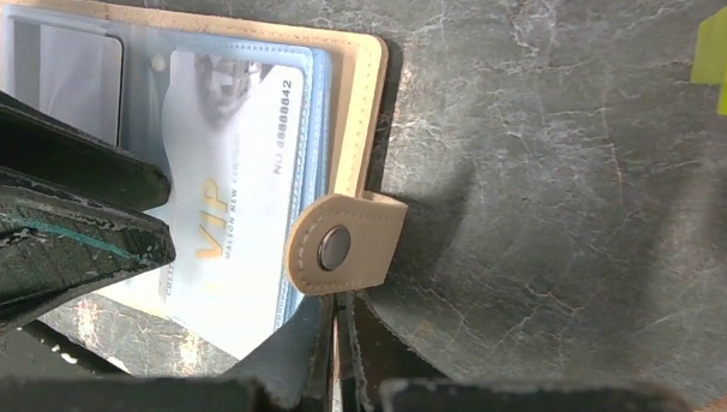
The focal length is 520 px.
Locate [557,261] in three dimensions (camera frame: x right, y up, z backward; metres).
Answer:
(0.047, -0.014, -0.128)

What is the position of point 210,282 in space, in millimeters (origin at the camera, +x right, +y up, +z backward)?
(-50, -25, -167)

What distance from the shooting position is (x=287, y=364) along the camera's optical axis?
8.2cm

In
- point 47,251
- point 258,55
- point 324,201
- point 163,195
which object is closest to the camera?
point 324,201

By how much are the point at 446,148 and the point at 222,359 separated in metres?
0.11

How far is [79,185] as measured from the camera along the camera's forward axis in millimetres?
156

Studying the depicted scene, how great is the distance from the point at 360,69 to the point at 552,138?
0.05m

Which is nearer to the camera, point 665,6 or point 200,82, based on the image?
point 665,6

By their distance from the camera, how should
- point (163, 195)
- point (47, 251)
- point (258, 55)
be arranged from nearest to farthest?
1. point (47, 251)
2. point (258, 55)
3. point (163, 195)

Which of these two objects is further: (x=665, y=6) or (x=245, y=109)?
(x=245, y=109)

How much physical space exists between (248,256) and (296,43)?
0.06 metres

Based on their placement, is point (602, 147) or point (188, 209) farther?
point (188, 209)

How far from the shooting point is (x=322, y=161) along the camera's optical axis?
14.2 centimetres

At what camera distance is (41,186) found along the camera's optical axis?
12.1cm

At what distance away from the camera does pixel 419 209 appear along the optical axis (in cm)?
14.0

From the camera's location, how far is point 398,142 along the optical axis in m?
0.14

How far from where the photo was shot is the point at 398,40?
13.6 centimetres

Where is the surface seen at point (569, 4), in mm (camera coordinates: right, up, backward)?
(46, 45, -119)

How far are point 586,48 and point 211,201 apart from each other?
0.11m

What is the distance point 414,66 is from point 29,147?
0.11 meters

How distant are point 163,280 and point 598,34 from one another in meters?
0.15

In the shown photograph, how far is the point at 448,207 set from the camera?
13.7cm

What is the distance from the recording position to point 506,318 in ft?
0.44
